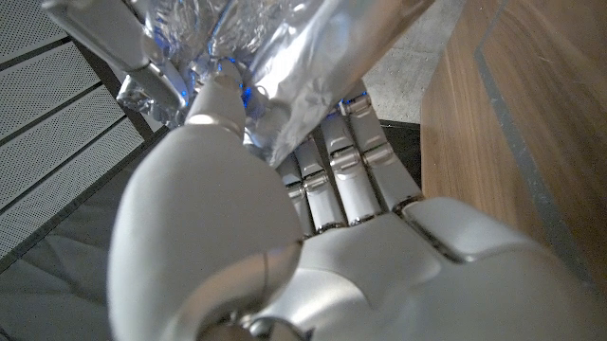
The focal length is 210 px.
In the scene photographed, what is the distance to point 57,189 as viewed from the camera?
3.247 feet

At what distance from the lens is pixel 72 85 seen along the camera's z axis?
1.016 m

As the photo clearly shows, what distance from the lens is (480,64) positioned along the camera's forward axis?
0.384m

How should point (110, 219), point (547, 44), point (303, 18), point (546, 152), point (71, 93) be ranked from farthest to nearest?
point (71, 93)
point (110, 219)
point (547, 44)
point (546, 152)
point (303, 18)

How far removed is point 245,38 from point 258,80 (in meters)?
0.017

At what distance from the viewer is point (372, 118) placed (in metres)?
0.106

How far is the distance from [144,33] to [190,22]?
2.0cm

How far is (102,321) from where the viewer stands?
37.8 centimetres

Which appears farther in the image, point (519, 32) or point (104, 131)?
point (104, 131)

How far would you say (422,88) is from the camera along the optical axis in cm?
70.1

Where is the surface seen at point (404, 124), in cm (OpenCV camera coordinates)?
(36.9, -16.6, 73.8)

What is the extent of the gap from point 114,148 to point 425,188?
5.011ft

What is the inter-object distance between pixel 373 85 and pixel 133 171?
0.810 m

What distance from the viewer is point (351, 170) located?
10.1 centimetres

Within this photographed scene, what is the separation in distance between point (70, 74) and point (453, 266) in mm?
1546

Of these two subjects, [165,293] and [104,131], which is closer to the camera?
[165,293]

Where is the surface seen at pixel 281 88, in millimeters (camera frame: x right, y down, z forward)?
(-8, -37, 97)

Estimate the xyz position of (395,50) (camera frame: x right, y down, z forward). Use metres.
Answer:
(0.300, -0.357, 0.653)

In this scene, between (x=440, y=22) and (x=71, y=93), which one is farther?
(x=71, y=93)

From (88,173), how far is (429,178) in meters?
1.518

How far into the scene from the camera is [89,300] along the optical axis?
399 millimetres

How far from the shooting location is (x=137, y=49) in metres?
0.092

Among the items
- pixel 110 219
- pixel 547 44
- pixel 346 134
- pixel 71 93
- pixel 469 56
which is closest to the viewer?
pixel 346 134
